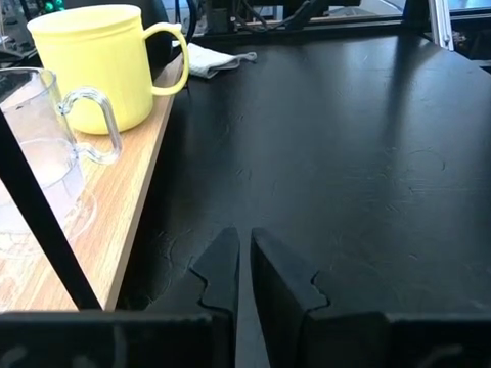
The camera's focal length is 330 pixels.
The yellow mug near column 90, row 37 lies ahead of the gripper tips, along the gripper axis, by 6.3 inches.
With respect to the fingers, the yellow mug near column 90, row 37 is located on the left.
